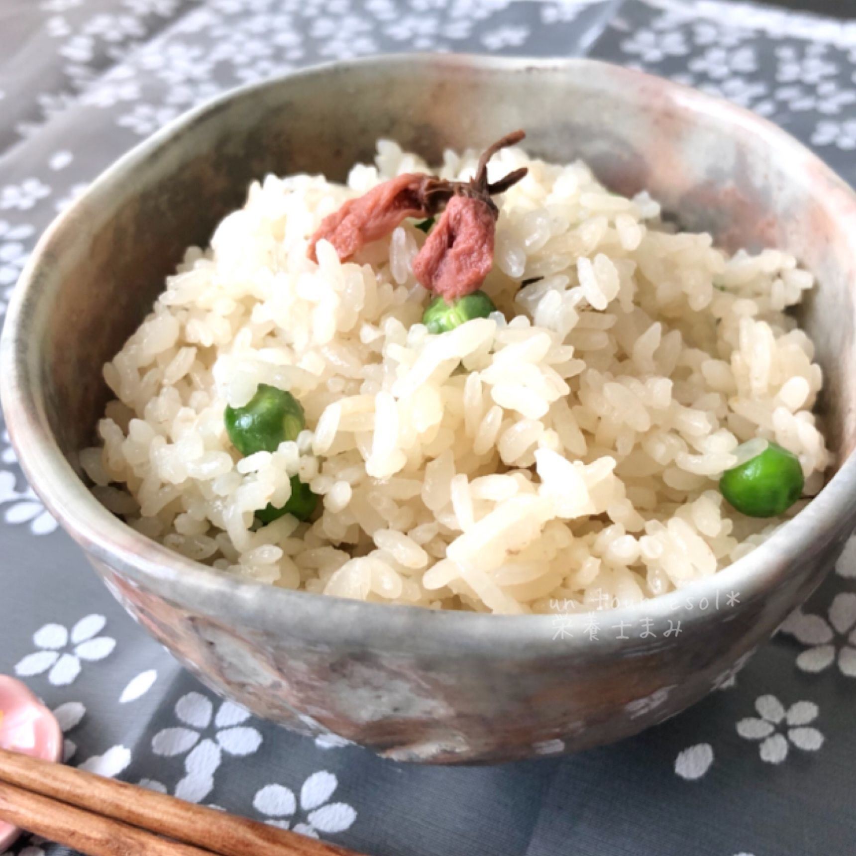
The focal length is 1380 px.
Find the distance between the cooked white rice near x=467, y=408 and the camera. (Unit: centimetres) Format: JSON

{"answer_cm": 16.3}

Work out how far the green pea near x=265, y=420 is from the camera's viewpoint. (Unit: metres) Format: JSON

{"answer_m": 0.163}

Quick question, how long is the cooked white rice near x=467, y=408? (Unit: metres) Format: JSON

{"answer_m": 0.087}

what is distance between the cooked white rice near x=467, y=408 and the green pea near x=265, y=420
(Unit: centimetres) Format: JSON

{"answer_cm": 2.4}

